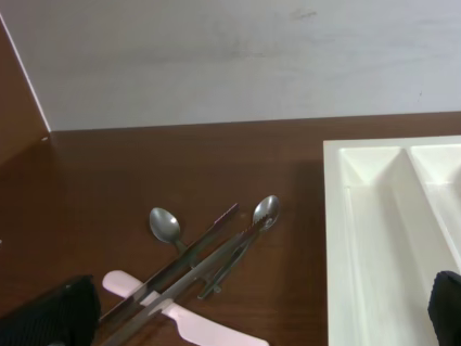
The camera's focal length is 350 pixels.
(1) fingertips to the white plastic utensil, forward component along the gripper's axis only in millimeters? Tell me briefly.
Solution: 118 millimetres from the fingertips.
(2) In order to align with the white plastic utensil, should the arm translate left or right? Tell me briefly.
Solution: Left for the white plastic utensil.
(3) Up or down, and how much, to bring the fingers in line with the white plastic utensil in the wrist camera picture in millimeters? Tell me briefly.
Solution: Go 162 millimetres down.
